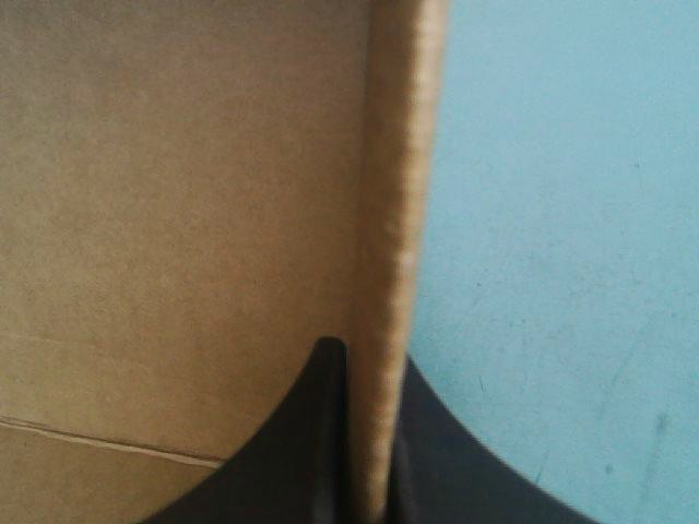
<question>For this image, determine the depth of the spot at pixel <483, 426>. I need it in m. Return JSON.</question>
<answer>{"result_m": 0.290}</answer>
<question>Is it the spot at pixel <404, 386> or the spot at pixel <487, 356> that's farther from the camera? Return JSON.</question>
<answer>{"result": "spot at pixel <487, 356>"}</answer>
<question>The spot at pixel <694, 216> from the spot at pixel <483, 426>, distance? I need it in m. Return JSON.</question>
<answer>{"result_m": 0.168}</answer>
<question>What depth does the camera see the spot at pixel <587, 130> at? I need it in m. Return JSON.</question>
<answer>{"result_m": 0.321}</answer>
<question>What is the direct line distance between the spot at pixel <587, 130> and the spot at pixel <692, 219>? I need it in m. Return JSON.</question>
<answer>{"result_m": 0.077}</answer>
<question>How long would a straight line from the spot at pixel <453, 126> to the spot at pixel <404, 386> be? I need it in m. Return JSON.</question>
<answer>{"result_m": 0.253}</answer>
